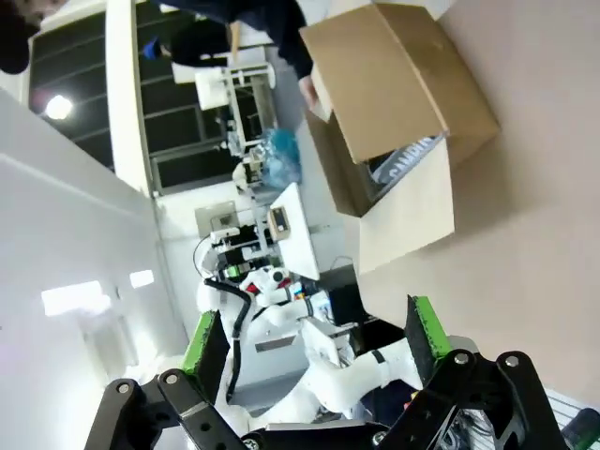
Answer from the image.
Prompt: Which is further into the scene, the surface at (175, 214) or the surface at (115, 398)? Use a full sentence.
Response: Seen from the camera, of the surface at (175, 214) and the surface at (115, 398) the further one is the surface at (175, 214).

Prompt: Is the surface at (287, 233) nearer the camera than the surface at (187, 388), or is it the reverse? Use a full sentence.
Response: For the surface at (287, 233) versus the surface at (187, 388), closer to the camera is the surface at (187, 388).

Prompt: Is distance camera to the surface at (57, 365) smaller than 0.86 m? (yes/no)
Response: No

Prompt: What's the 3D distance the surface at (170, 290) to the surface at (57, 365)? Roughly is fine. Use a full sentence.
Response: Going straight from the surface at (170, 290) to the surface at (57, 365) covers 3.2 m.

